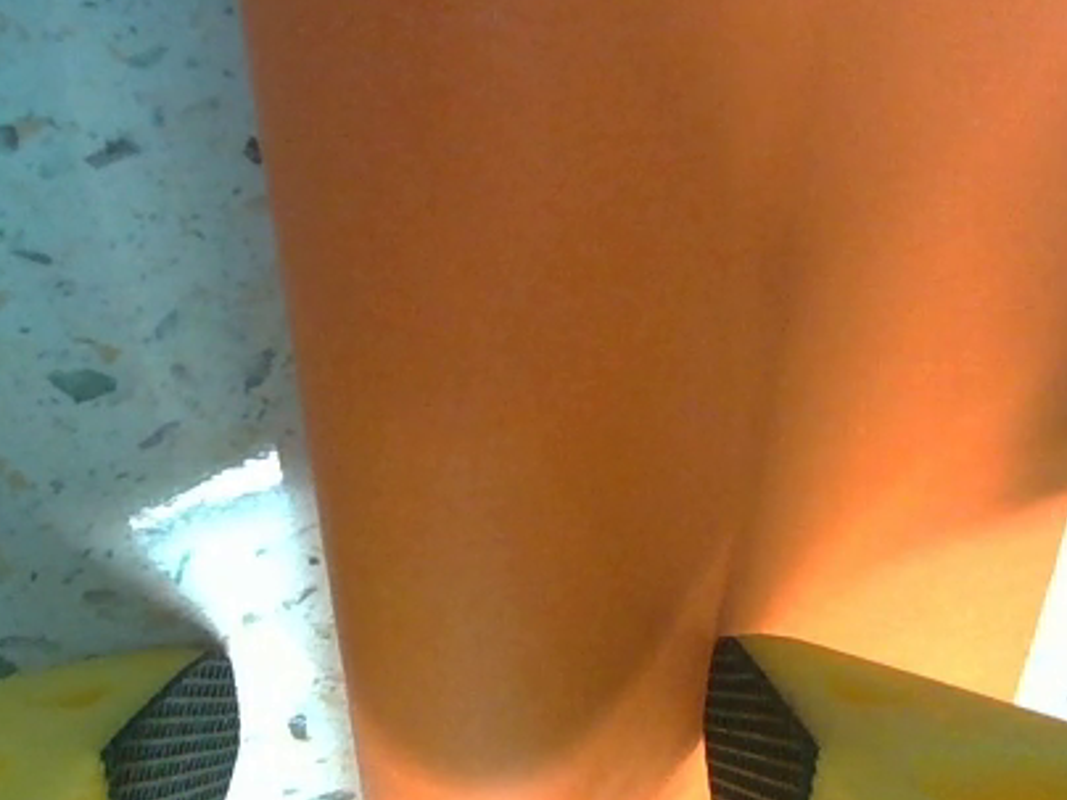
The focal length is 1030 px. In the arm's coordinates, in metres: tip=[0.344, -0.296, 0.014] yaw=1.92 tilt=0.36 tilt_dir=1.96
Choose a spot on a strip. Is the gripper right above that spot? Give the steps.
Strip: at (656, 199)
Spot straight below the gripper: (457, 682)
Error right in the picture ≈ 0.016 m
Error up in the picture ≈ 0.044 m
Picture right, in the arm's axes = (cos(yaw), sin(yaw)) = (cos(1.92), sin(1.92)) = (-0.342, 0.940)
Picture up, in the arm's axes = (-sin(yaw), cos(yaw)) = (-0.940, -0.342)
Move = error right · picture right + error up · picture up = 0.016 · (-0.342, 0.940) + 0.044 · (-0.940, -0.342) = (-0.047, 0.000) m
New position = tip + move = (0.344, -0.296) + (-0.047, 0.000) = (0.297, -0.296) m
Length of the move = √((-0.047)² + 0.000²) = 0.047 m
Lined up (within 0.02 m)? 0.047 ≥ 0.02, so no
